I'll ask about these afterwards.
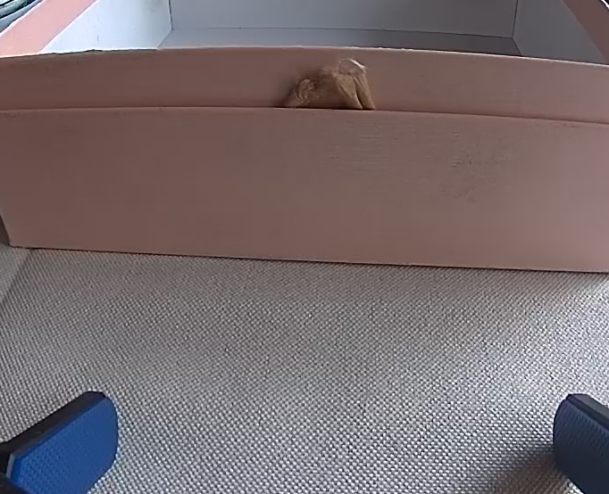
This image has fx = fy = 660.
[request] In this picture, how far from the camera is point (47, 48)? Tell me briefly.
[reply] The image puts point (47, 48) at a depth of 21.6 centimetres.
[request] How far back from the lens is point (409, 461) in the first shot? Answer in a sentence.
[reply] The z-distance from the camera to point (409, 461) in the first shot is 14.6 centimetres.
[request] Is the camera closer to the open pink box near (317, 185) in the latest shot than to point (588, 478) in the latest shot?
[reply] no
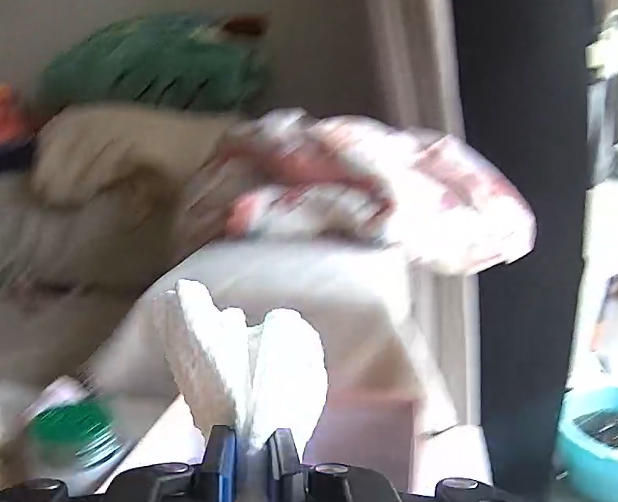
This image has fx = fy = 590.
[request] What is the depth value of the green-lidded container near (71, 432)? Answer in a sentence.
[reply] Relative to the camera, the green-lidded container near (71, 432) sits at a depth of 38.0 centimetres.
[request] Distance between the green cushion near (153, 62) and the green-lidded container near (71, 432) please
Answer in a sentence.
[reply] The green-lidded container near (71, 432) lies at a distance from the green cushion near (153, 62) of about 88.7 centimetres.
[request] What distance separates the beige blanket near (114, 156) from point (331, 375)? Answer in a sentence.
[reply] Going straight from the beige blanket near (114, 156) to point (331, 375) covers 75.6 centimetres.
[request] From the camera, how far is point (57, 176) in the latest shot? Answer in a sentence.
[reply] Relative to the camera, point (57, 176) in the latest shot sits at a depth of 112.2 centimetres.
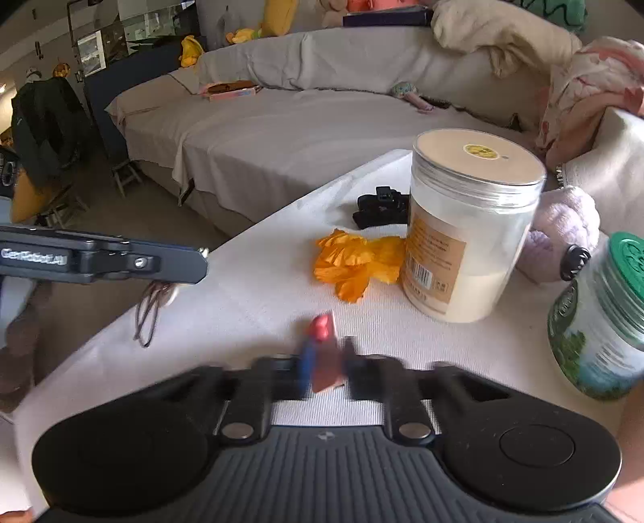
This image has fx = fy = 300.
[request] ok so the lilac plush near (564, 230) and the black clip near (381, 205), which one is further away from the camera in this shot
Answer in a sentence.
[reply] Of the lilac plush near (564, 230) and the black clip near (381, 205), the more remote from the camera is the black clip.
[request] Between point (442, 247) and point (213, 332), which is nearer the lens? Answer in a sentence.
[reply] Between point (213, 332) and point (442, 247), the one more in the foreground is point (442, 247).
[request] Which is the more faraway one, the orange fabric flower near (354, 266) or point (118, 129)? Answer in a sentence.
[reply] Of the orange fabric flower near (354, 266) and point (118, 129), the one with the larger depth is point (118, 129).
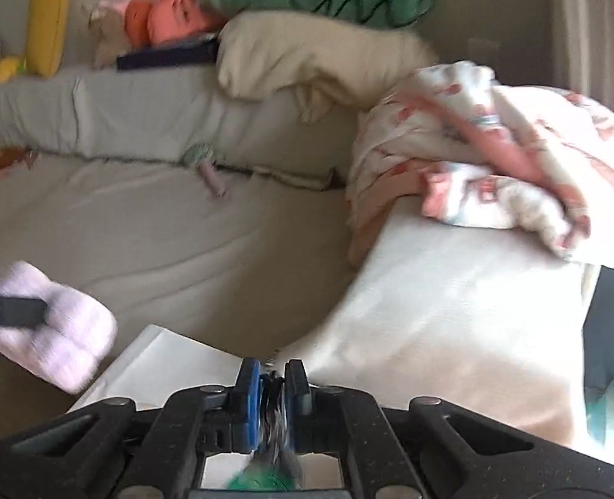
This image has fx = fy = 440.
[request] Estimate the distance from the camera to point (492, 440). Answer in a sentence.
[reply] In this image, the depth of point (492, 440) is roughly 7.8 centimetres.
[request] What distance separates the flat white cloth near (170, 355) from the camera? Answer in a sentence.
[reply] Judging by eye, the flat white cloth near (170, 355) is 52.4 centimetres from the camera.
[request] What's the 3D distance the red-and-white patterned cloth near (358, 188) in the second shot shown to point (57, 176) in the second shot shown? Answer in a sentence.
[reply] The straight-line distance between the red-and-white patterned cloth near (358, 188) in the second shot shown and point (57, 176) in the second shot shown is 72.0 centimetres.
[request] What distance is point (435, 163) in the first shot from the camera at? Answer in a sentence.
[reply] The distance from the camera to point (435, 163) in the first shot is 17.4 centimetres.
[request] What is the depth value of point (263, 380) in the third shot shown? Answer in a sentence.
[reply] Point (263, 380) in the third shot shown is at a depth of 7.8 centimetres.
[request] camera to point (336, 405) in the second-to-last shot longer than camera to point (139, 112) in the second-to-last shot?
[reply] no
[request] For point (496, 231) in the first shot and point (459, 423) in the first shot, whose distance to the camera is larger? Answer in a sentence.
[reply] Looking at point (496, 231) in the first shot and point (459, 423) in the first shot, the one further back is point (496, 231) in the first shot.
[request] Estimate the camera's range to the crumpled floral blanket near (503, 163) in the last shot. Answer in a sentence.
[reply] The crumpled floral blanket near (503, 163) in the last shot lies at roughly 46.8 centimetres from the camera.
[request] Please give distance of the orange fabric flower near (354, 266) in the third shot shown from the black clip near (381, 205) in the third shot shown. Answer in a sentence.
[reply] The orange fabric flower near (354, 266) in the third shot shown and the black clip near (381, 205) in the third shot shown are 7.9 centimetres apart.
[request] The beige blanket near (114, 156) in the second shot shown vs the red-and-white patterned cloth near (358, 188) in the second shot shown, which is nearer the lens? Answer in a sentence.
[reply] Comparing the beige blanket near (114, 156) in the second shot shown and the red-and-white patterned cloth near (358, 188) in the second shot shown, the smaller distance from the camera belongs to the red-and-white patterned cloth.
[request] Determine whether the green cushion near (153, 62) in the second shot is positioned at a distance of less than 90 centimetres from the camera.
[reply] no
